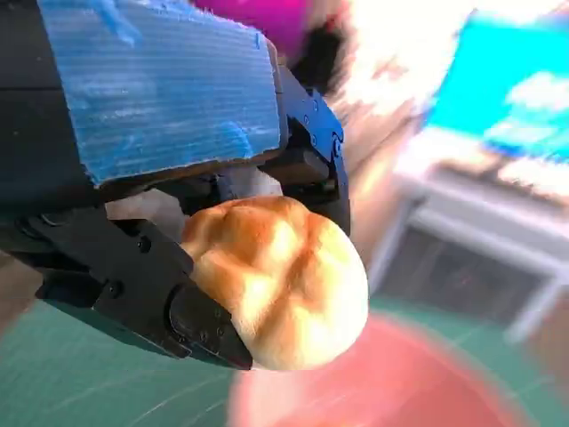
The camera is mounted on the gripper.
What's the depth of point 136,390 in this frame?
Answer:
Close to 27.9 cm.
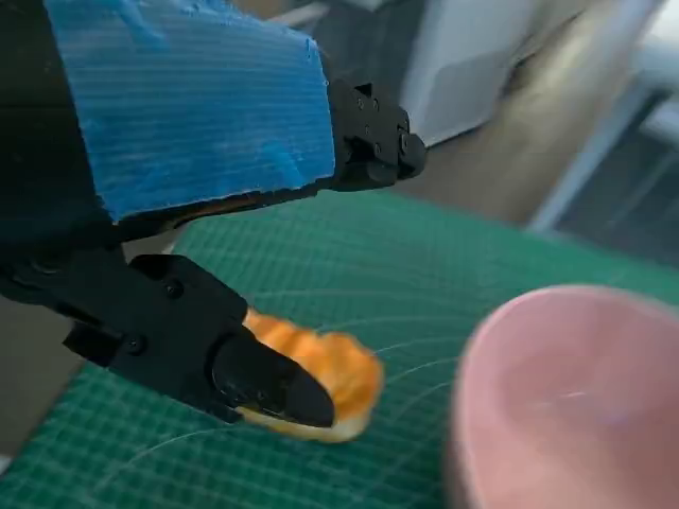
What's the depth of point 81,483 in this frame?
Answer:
Close to 21.5 cm.
